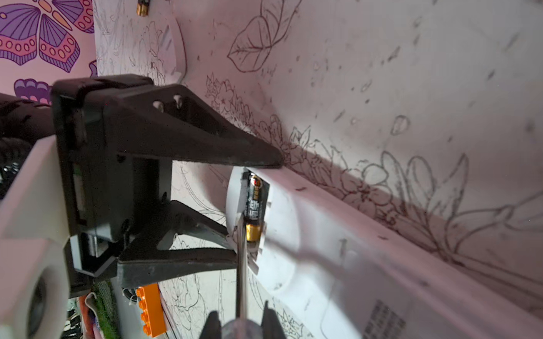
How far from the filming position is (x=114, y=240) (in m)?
0.126

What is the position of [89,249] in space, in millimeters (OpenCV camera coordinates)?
(-105, 43, 136)

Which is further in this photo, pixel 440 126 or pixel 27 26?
pixel 27 26

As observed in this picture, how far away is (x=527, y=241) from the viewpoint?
0.076 m

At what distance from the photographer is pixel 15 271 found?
5.9 cm

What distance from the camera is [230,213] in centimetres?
15.5

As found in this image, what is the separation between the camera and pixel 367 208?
107mm

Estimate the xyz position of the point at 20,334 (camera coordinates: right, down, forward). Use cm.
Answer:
(-6.2, 3.8, 5.6)

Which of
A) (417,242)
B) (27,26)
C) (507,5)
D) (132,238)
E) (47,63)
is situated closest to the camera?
(507,5)

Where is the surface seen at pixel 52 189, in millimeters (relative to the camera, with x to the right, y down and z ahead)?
(-98, 8, 105)

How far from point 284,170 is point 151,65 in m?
0.223

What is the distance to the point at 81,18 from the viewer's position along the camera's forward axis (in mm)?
521

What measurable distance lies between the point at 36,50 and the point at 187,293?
0.577 meters

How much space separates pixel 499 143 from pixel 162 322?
0.394m

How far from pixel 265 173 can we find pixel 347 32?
0.063 meters

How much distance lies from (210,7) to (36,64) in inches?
22.30

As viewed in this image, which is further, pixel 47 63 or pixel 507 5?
pixel 47 63

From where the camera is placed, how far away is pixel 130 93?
0.111 m

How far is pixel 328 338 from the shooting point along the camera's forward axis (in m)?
0.106

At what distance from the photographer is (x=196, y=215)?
0.578 ft

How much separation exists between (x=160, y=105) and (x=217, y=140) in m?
0.032

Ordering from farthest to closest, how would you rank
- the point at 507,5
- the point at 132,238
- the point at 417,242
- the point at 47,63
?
the point at 47,63, the point at 132,238, the point at 417,242, the point at 507,5

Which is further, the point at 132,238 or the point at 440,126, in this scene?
the point at 132,238
